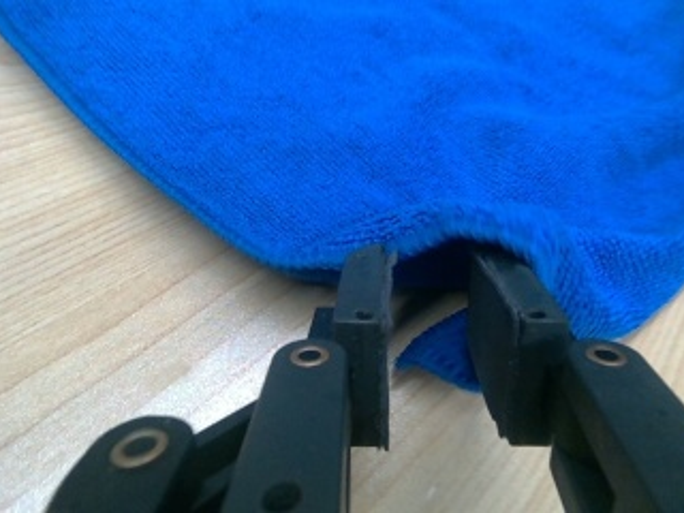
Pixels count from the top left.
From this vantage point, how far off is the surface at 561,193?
It's 157 mm away.
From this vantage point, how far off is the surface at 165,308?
It's 123 mm away.
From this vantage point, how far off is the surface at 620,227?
It's 150 mm away.
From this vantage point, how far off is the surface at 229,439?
It's 69 mm away.
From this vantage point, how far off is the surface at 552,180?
It's 159 mm away.
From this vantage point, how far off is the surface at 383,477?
It's 108 mm away.
